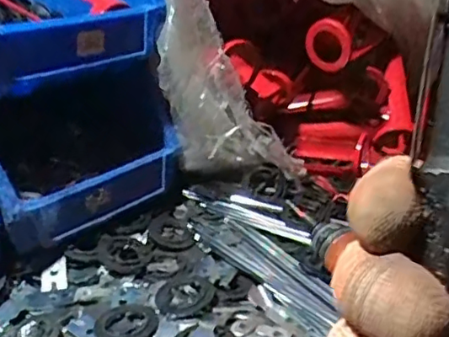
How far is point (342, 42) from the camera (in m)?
0.603
